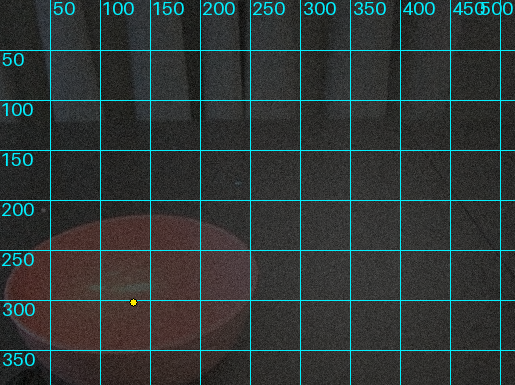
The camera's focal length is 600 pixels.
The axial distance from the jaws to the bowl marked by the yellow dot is 24.4 centimeters.
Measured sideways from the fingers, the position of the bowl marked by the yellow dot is 6.6 centimeters to the left.
